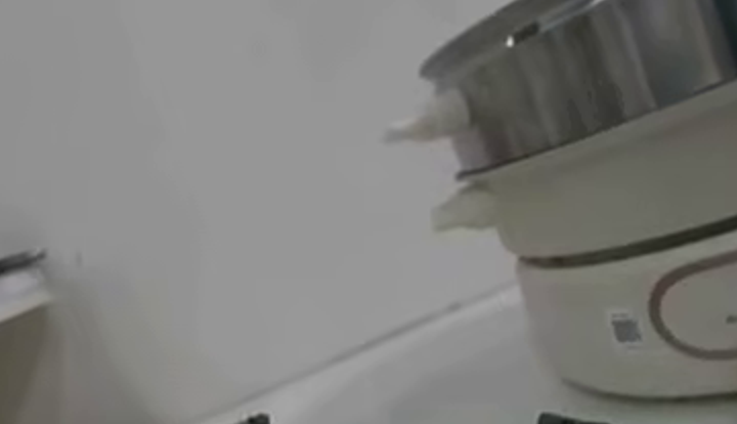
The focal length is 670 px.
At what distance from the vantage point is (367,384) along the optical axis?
63.5 cm

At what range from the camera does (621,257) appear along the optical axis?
34.2 cm

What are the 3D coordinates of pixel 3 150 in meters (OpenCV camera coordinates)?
(-0.406, -0.067, 0.752)

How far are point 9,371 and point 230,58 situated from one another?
445mm

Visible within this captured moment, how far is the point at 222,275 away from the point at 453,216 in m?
0.401

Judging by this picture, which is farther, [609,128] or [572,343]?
[572,343]

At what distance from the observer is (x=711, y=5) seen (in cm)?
29.0

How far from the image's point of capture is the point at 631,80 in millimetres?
309

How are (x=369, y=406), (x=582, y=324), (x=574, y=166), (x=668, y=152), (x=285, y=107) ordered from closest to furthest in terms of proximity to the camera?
(x=668, y=152) < (x=574, y=166) < (x=582, y=324) < (x=369, y=406) < (x=285, y=107)

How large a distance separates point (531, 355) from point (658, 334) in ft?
0.652

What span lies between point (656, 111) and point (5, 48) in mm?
697

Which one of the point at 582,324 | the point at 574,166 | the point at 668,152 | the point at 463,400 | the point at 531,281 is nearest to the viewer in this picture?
the point at 668,152

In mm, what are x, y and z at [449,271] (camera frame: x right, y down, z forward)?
(91, 68, 753)

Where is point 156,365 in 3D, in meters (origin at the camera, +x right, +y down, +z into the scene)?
(-0.246, 0.179, 0.769)

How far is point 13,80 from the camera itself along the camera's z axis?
2.448 feet

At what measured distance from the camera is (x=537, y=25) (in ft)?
1.083

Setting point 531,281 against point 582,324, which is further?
point 531,281

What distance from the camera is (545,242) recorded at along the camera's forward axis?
1.242ft

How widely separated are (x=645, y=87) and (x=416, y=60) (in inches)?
17.68

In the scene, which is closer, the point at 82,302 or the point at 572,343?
the point at 572,343

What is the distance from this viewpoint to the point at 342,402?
2.006 ft

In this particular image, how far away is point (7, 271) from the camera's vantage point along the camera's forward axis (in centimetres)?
72.2

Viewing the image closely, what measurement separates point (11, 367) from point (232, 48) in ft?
1.475
